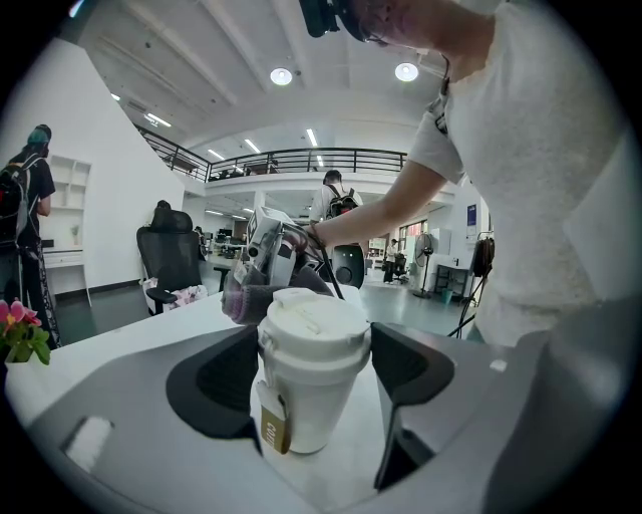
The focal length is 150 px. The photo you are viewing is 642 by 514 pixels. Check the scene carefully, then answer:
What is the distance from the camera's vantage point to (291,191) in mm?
4018

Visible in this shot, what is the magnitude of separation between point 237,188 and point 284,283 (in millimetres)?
5046

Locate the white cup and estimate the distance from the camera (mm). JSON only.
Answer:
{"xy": [313, 352], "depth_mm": 77}

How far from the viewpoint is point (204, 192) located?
4.268m

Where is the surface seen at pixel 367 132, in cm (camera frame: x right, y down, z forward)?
(148.0, -352.5, 356.2)

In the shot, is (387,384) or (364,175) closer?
(387,384)

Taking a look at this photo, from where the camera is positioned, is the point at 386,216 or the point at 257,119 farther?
the point at 257,119

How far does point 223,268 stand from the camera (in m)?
1.082

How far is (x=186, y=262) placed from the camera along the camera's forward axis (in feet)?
3.096

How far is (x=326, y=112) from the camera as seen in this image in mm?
3542

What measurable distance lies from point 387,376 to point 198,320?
1.603 ft

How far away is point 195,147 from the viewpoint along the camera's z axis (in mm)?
4367

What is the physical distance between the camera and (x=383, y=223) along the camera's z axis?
34.2cm

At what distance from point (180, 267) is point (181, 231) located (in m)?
0.276

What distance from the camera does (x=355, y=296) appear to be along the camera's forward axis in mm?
693

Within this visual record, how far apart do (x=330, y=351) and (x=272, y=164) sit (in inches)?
206.60

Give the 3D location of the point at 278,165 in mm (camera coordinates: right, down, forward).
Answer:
(-1179, -2752, 4238)

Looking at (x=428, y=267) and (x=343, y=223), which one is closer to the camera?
(x=343, y=223)
